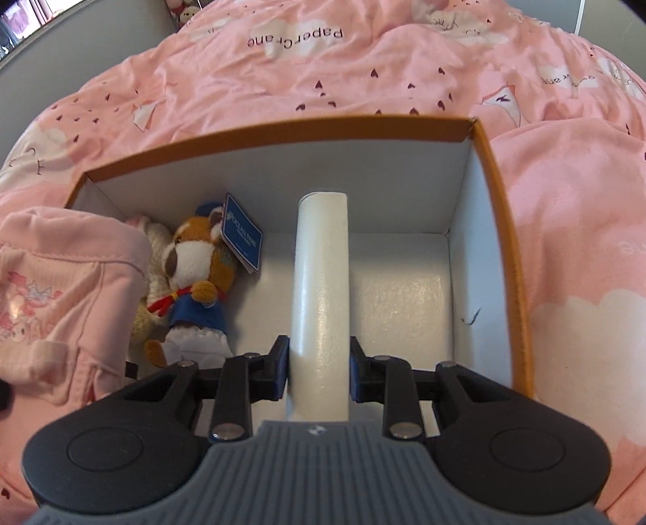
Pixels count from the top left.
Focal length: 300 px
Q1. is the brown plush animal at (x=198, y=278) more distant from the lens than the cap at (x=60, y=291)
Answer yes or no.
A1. yes

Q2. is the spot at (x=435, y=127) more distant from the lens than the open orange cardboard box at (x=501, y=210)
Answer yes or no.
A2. yes

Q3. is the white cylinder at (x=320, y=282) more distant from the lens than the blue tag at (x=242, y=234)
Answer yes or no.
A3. no

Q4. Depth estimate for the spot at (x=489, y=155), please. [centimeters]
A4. ~12.6 centimeters

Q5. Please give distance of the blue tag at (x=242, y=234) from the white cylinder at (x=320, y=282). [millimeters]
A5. ~114 millimeters

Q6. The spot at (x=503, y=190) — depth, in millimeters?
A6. ~117 millimeters

